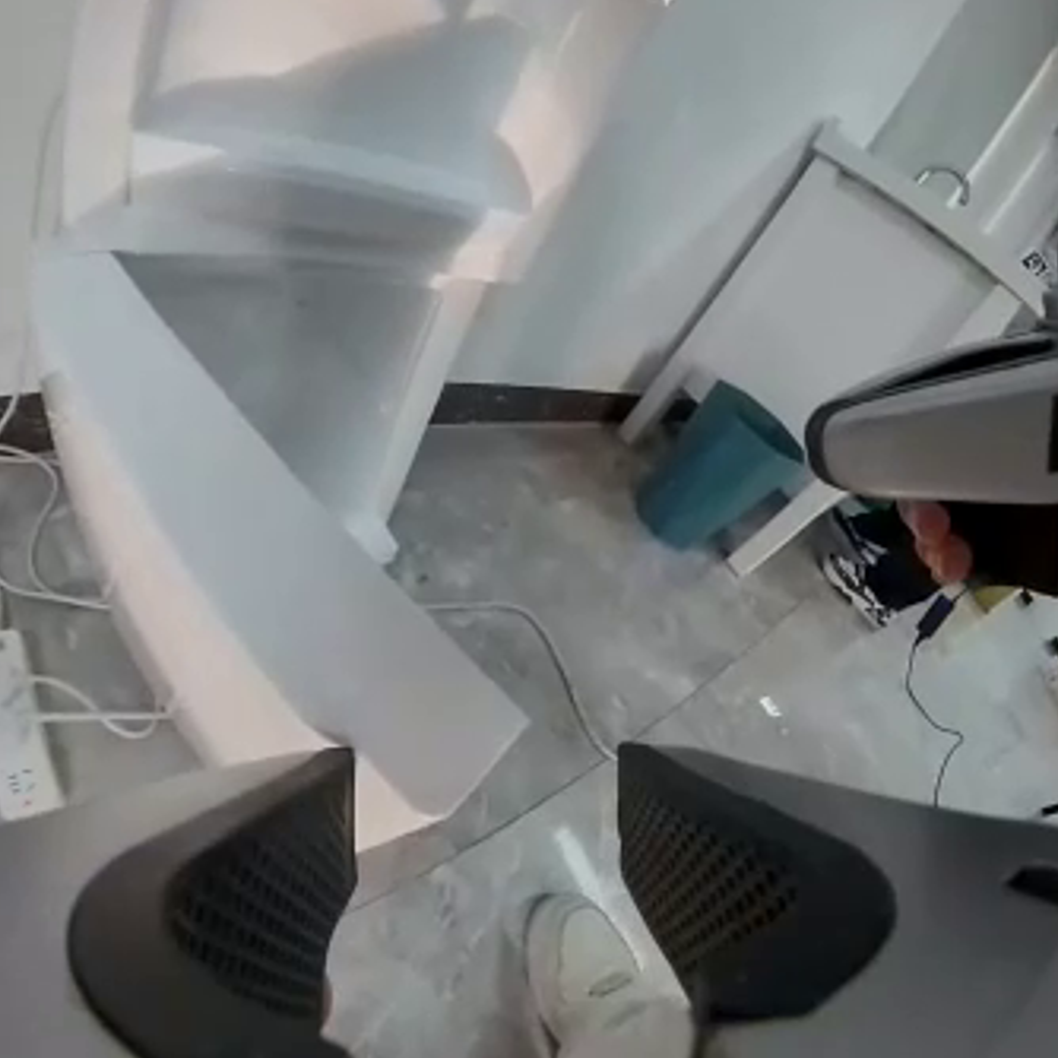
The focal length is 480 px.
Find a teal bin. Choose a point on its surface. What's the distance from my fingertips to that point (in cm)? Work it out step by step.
Where the fingertips would meet: pixel (524, 740), depth ≈ 11.0 cm
Teal bin: pixel (717, 464), depth ≈ 79.1 cm
Ahead = object depth − fingertip depth = 79.1 − 11.0 = 68.1 cm
Right of the fingertips ≈ 38.8 cm
Down from the fingertips ≈ -15.4 cm
Distance = √(ahead² + right² + down²) = √(68.1² + 38.8² + (-15.4)²) = 79.9 cm
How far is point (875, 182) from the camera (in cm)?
61.0
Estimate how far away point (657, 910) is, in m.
0.077
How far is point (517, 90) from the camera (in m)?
0.236
